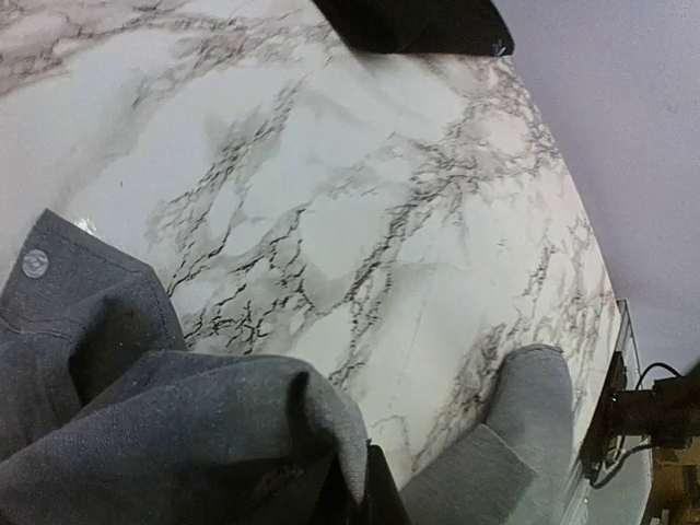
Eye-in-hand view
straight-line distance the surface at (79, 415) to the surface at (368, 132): 0.216 meters
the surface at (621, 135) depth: 0.389 meters
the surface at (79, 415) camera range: 0.100 meters
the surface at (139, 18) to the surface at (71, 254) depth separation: 0.031 meters
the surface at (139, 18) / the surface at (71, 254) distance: 0.137 meters
